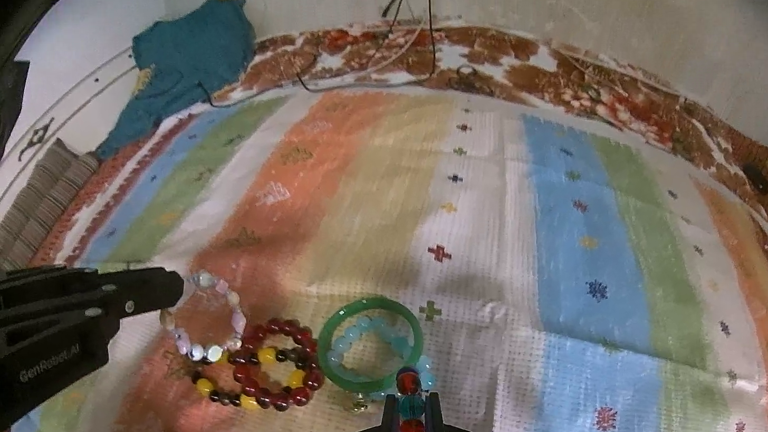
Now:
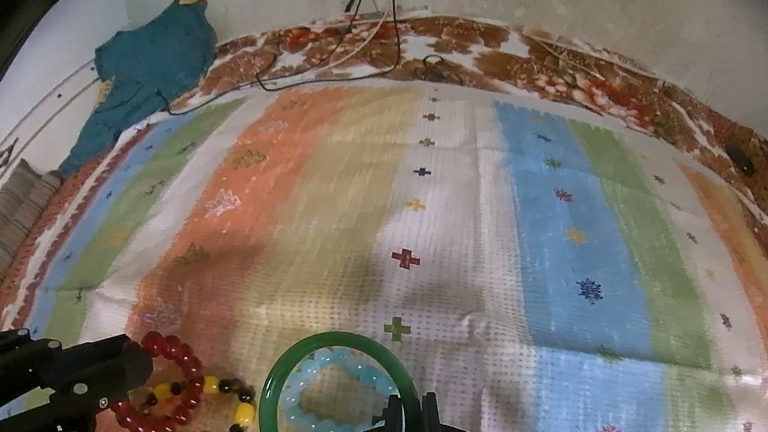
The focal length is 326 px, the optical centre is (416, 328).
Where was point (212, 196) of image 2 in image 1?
[262, 187]
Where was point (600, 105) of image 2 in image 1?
[622, 121]
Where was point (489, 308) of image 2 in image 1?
[508, 299]
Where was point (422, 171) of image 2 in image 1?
[455, 178]
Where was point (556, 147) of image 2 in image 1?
[576, 160]
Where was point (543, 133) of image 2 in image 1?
[565, 146]
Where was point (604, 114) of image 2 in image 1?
[625, 129]
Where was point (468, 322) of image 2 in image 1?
[489, 309]
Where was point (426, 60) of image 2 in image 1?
[459, 71]
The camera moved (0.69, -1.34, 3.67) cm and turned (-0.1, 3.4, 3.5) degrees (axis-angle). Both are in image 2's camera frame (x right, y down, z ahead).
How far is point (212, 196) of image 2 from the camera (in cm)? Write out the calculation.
Match in image 1: (262, 187)
Lens distortion: too large to triangulate
Estimated depth ≈ 26.0 cm
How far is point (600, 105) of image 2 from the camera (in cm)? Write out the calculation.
Match in image 1: (622, 121)
Lens distortion: too large to triangulate
Estimated depth ≈ 41.8 cm
